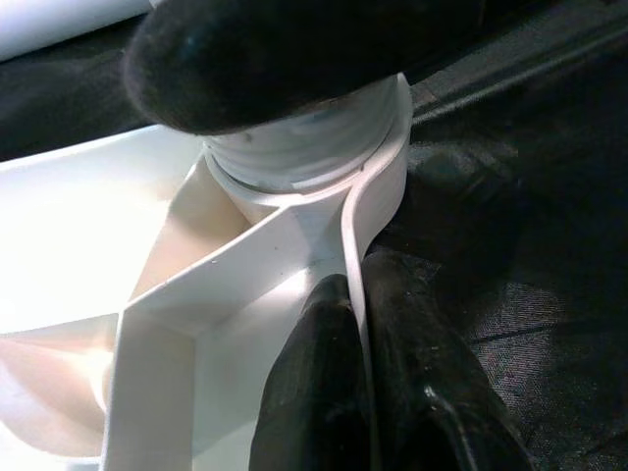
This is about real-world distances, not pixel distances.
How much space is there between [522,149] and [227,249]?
9.6cm

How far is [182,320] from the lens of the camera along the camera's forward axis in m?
0.12

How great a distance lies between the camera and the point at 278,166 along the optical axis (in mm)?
92

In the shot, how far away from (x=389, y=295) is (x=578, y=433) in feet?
0.19

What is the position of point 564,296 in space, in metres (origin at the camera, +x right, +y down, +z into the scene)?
(0.064, 0.016, 0.102)

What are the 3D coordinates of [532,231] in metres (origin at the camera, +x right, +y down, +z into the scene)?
(0.061, -0.001, 0.113)

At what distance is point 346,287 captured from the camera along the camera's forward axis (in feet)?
0.27

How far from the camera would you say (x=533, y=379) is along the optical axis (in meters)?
0.10

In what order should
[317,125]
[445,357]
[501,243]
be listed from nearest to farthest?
1. [445,357]
2. [317,125]
3. [501,243]

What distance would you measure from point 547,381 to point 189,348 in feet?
0.34

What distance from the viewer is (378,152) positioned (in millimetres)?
95

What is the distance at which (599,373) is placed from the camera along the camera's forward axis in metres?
0.09

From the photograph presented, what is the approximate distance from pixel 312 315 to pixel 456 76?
111 millimetres

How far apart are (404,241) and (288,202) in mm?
42

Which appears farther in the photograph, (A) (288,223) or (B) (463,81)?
(B) (463,81)

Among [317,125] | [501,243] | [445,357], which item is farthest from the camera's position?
[501,243]

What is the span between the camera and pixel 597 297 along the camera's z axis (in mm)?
101

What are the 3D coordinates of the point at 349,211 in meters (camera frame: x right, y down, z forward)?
(0.007, -0.005, 0.090)

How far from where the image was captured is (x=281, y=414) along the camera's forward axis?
6.0 centimetres

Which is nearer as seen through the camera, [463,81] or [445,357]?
[445,357]

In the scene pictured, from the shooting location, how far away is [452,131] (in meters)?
0.14

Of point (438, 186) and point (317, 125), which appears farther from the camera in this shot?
point (438, 186)

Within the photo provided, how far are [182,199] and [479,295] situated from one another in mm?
94
